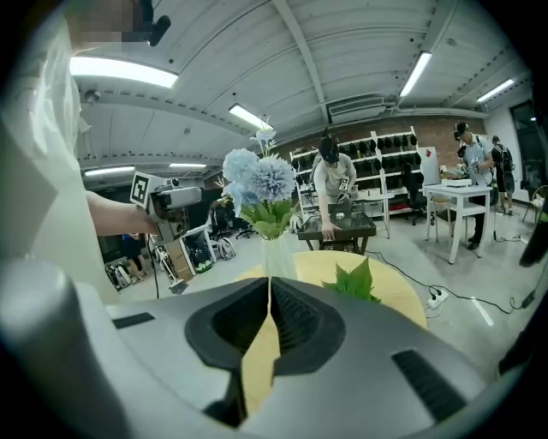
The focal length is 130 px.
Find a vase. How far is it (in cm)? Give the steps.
Position in the image: (278, 264)
Endpoints: (262, 262), (292, 256)
Apparent span = sqrt((292 - 262)**2 + (262 - 256)**2) = 31 px
Real span ~ 5.9 cm
Distance from the camera = focal length * real span / apparent span = 130 * 5.9 / 31 = 24.7 cm
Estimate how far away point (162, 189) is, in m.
0.21
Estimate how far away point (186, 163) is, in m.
3.35
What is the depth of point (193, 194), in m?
0.21
